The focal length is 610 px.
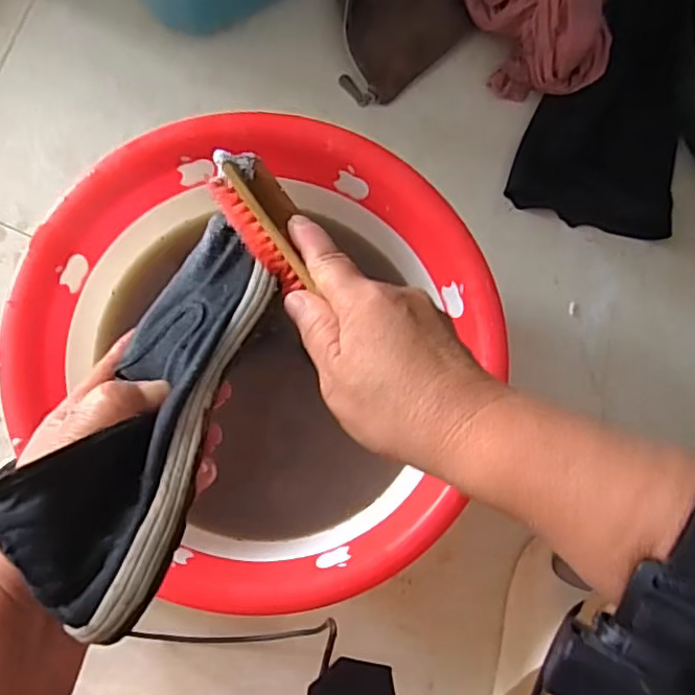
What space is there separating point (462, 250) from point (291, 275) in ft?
0.690

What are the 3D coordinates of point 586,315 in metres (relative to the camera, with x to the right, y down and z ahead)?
(0.242, -0.029, 0.625)

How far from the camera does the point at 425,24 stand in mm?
631

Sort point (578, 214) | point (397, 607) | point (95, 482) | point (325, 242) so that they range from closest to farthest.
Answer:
1. point (95, 482)
2. point (325, 242)
3. point (397, 607)
4. point (578, 214)

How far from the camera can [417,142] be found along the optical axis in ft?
2.086

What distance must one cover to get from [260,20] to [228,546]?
1.674ft

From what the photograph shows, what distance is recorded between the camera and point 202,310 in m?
0.298

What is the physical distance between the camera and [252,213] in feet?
1.053

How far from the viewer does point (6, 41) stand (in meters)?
0.617

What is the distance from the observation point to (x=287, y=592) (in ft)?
1.421

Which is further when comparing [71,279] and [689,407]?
[689,407]

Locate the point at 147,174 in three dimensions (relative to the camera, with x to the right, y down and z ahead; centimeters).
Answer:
(-15.4, -13.0, 48.8)

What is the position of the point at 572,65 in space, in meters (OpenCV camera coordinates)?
(0.212, -0.262, 0.610)

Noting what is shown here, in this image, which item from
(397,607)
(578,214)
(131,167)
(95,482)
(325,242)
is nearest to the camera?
(95,482)

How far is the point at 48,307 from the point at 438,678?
0.478 metres

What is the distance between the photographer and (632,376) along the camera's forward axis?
624mm

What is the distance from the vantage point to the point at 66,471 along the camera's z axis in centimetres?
21.6

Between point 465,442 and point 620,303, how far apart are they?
463mm

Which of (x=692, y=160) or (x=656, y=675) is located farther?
(x=692, y=160)

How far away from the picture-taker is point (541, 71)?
0.614 metres

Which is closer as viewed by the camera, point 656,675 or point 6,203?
point 656,675

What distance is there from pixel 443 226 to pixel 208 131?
194 mm

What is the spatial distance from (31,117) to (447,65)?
16.01 inches
